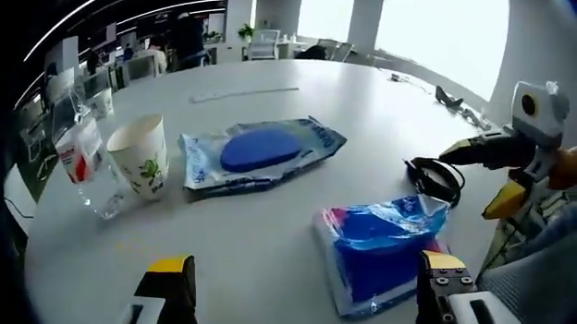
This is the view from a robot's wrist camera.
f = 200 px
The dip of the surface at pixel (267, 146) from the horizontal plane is 2 degrees.
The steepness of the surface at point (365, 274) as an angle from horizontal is 40 degrees.
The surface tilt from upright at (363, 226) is 72 degrees.
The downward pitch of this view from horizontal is 38 degrees.
